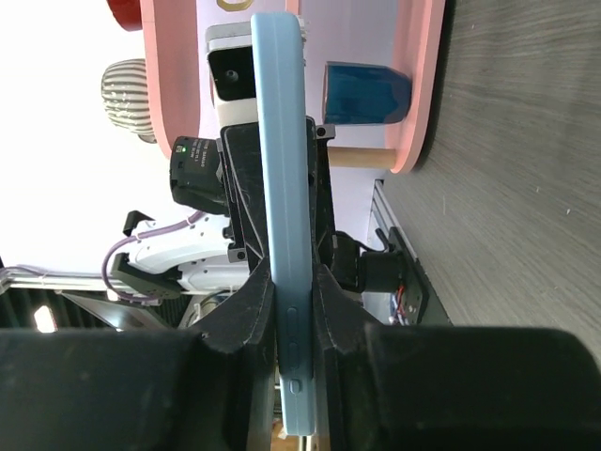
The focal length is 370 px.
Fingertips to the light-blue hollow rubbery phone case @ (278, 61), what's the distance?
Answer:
84 millimetres
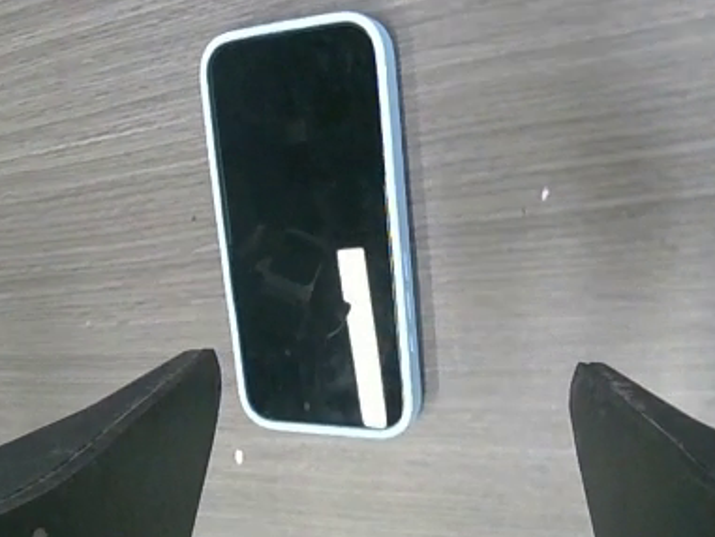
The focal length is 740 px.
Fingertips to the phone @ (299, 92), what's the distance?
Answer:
145 millimetres
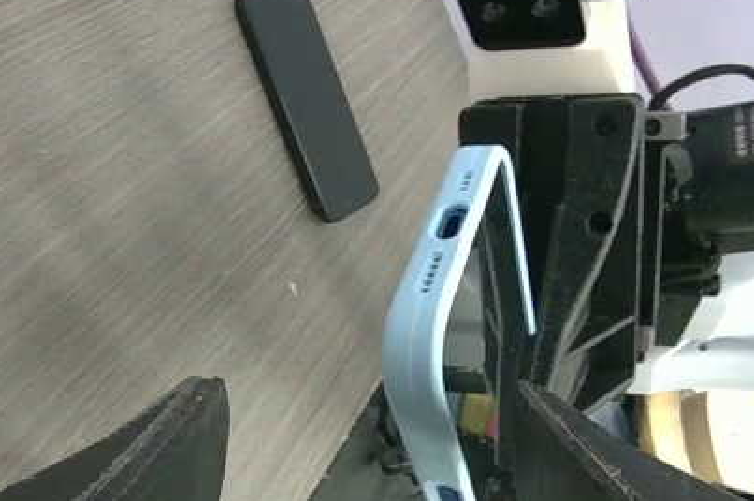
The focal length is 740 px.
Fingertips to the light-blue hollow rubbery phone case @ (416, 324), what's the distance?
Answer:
23 millimetres
